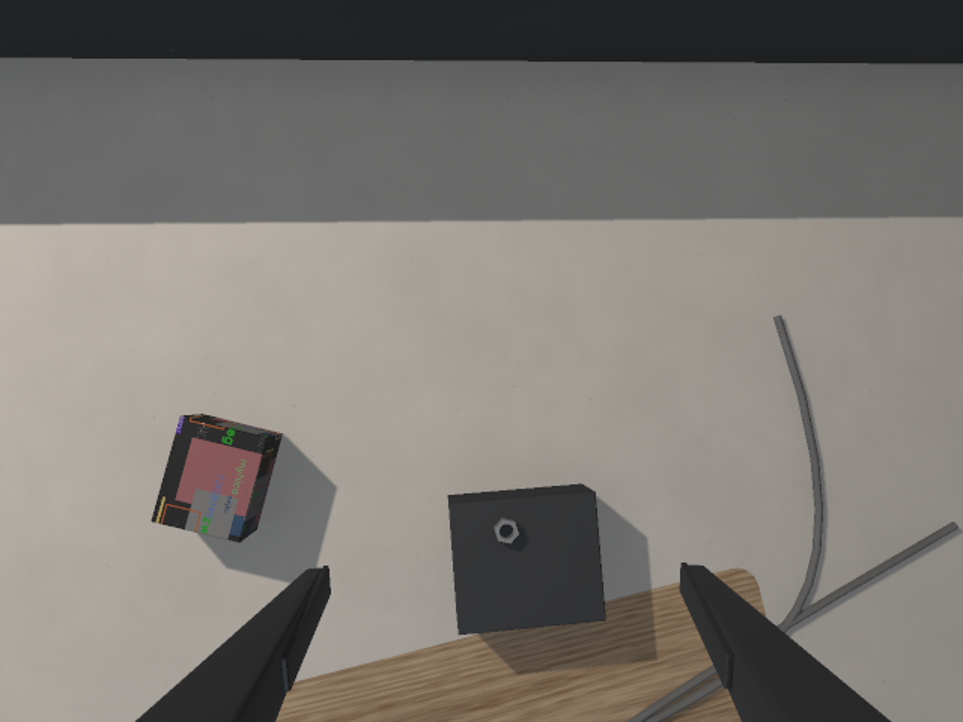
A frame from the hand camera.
Is the tool tip left of the box near 217,477? Yes or no? No.
How far would the fingers have to move in a straight line to touch the box near 530,564? Roughly is fine. 28 cm.
how much further forward from fingertips to the nut
Roughly is fine. 24 cm.
I need to center on the spot at pixel 375,575. Shift left or right? Left.
Left or right of the claw is the spot at pixel 199,74? Left.
Looking at the gripper, is the spot at pixel 190,217 off to its left or its right? Left.
